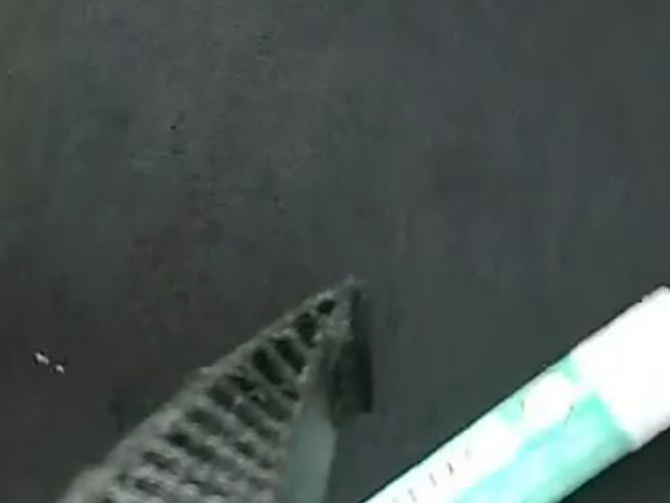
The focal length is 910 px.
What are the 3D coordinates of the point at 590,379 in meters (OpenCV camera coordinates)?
(0.048, 0.025, 0.171)

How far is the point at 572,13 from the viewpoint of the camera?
20.6cm

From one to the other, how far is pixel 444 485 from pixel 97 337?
3.67 inches

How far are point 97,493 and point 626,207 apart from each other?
0.422 feet

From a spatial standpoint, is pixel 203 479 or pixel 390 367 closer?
pixel 203 479

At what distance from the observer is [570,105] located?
0.199 meters

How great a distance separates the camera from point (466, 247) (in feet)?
0.648

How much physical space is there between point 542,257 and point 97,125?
0.123m

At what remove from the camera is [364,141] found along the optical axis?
8.46 inches

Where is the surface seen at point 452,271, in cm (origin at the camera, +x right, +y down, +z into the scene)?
(2.5, 0.4, 19.7)

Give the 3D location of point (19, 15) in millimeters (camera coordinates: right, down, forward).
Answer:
(-89, -67, 266)

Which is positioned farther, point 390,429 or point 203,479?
point 390,429

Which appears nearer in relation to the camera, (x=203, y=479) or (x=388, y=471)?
(x=203, y=479)

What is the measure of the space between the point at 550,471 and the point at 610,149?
7.0 cm

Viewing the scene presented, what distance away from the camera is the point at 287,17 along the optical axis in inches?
9.20

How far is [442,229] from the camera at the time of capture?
0.659 ft

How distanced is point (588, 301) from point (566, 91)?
49 millimetres

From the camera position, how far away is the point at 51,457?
0.219 m

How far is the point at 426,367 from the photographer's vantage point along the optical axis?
0.193 metres

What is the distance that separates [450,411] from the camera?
188 mm

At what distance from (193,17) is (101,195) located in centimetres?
5.3
